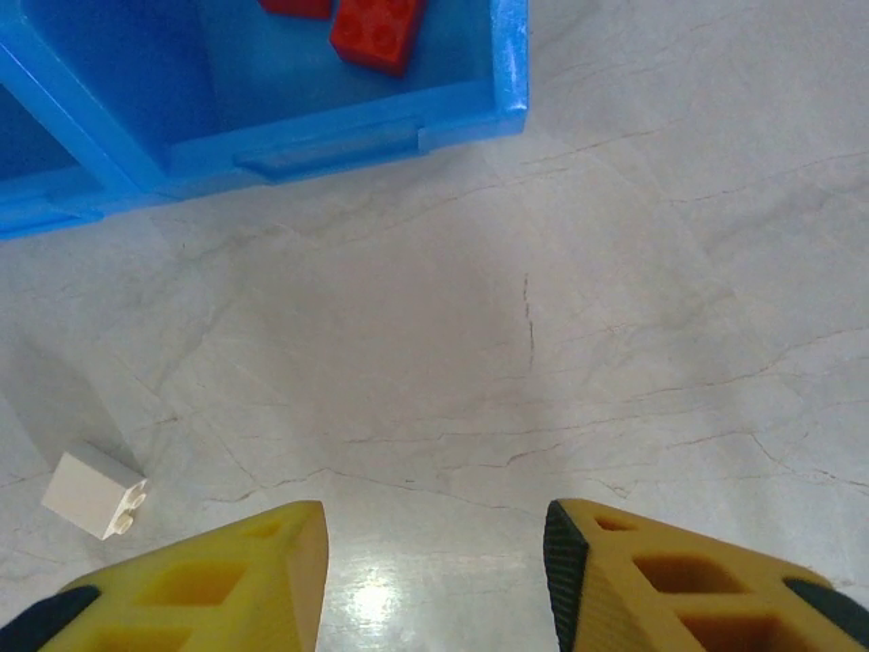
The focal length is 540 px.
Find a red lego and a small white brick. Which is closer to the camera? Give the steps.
Red lego: at (375, 33), depth ≈ 22.7 cm
Small white brick: at (95, 492), depth ≈ 26.5 cm
Depths: 22.7 < 26.5
Closer to the camera: red lego
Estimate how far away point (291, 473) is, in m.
0.270
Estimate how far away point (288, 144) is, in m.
0.201
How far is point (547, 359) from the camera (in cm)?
25.2
